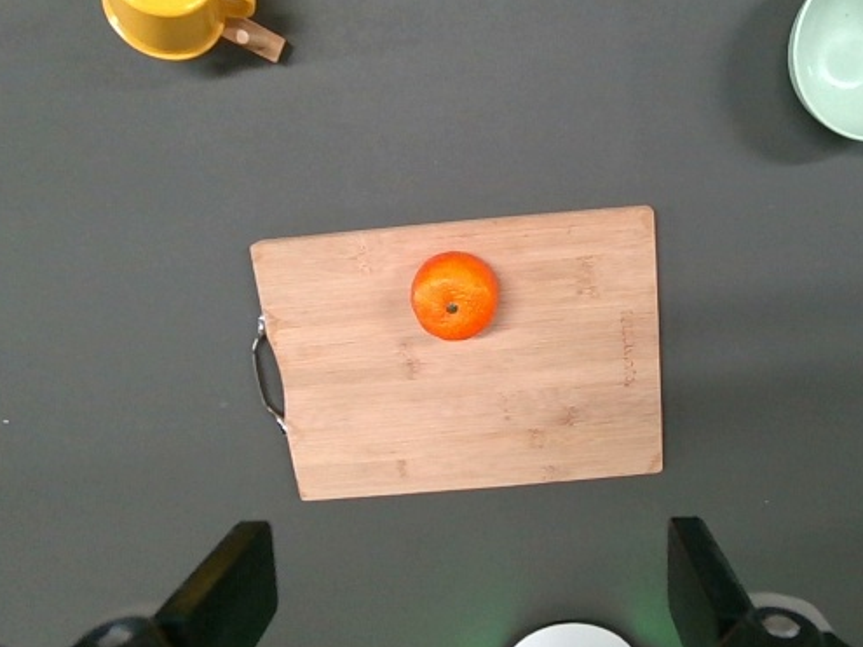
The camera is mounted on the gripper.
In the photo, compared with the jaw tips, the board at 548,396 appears higher.
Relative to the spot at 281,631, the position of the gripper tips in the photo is higher.
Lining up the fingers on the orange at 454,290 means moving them 1.5 inches left and 1.7 inches up.
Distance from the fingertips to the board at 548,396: 16.8 inches.
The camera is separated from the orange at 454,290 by 20.1 inches.
